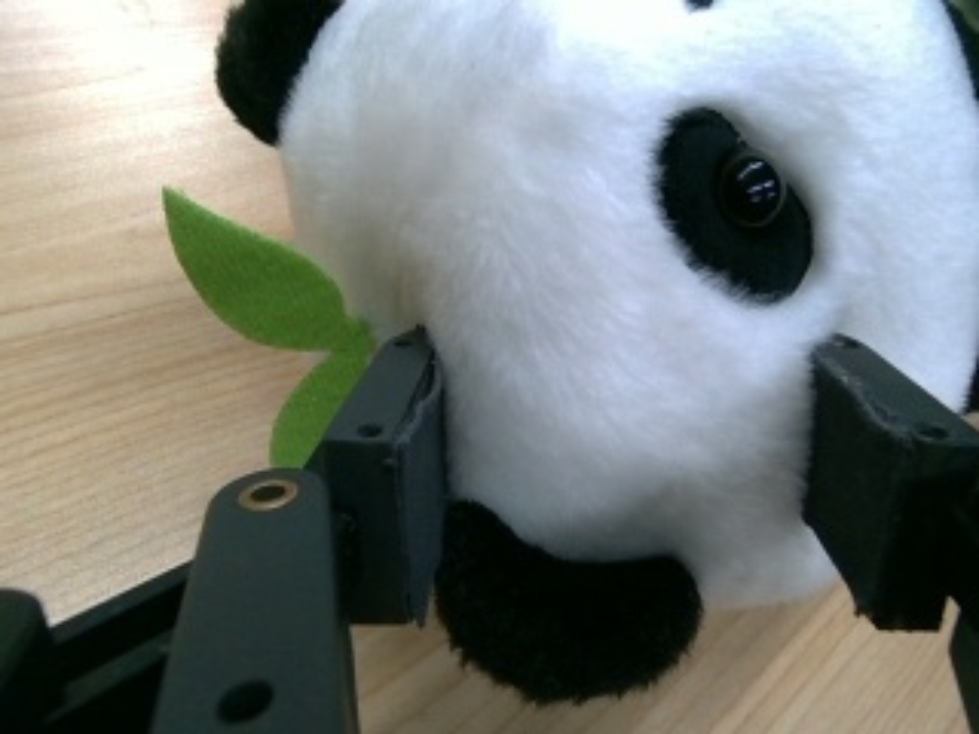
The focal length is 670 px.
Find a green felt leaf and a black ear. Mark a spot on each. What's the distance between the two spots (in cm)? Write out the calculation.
Green felt leaf: pixel (261, 282), depth ≈ 10.8 cm
Black ear: pixel (267, 35), depth ≈ 10.4 cm
Gap in the image plane ≈ 3.9 cm
Depth gap = 10.8 − 10.4 = 0.4 cm
Total distance = √(gap in the image plane² + depth gap²) = √(3.9² + 0.4²) = 3.9 cm
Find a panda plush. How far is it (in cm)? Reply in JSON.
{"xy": [647, 191], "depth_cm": 8.1}
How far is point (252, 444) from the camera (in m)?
0.138
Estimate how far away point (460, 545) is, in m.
0.085
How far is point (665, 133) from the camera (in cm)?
8.1
